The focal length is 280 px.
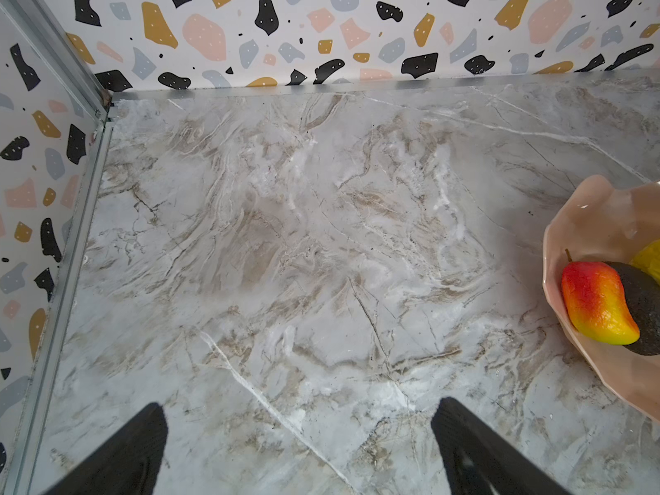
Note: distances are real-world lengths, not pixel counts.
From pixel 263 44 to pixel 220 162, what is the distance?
0.594ft

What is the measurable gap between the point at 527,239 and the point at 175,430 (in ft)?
1.49

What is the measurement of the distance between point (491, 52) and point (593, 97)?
165 mm

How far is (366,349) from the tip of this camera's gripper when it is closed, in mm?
226

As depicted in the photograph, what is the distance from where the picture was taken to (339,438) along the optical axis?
272mm

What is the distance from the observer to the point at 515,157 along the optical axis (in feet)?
1.40

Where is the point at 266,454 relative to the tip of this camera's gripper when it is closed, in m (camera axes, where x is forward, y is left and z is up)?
(0.168, 0.052, -0.134)

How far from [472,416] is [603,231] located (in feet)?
1.21

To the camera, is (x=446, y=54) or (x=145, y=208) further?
(x=446, y=54)

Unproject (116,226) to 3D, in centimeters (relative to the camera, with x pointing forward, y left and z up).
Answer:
(33.1, 27.4, 2.5)

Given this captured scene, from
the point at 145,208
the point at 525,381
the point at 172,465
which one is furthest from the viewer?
the point at 145,208

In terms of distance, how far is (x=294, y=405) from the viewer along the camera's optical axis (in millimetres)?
278

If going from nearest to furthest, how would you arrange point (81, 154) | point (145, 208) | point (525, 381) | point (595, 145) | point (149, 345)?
point (149, 345), point (525, 381), point (145, 208), point (81, 154), point (595, 145)

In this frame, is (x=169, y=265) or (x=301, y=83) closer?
(x=169, y=265)

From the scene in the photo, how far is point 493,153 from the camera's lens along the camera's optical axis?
42.6 cm

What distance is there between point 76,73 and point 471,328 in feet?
2.03

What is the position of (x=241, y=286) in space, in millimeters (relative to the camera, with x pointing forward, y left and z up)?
(319, 106, -43)

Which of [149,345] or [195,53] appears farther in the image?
[195,53]

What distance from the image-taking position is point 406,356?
30.9 cm

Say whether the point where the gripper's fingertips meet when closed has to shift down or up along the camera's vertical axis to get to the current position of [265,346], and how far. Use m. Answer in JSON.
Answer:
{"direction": "down", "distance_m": 0.047}

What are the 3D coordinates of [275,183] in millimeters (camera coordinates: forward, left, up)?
(376, 76, 80)

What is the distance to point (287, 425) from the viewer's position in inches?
10.66

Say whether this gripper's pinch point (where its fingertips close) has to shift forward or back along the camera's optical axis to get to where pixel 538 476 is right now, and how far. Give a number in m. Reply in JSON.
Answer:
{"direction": "back", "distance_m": 0.025}

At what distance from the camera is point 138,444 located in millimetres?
70

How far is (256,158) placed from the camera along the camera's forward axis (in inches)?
15.31

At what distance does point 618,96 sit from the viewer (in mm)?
488

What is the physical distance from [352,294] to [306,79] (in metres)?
0.35
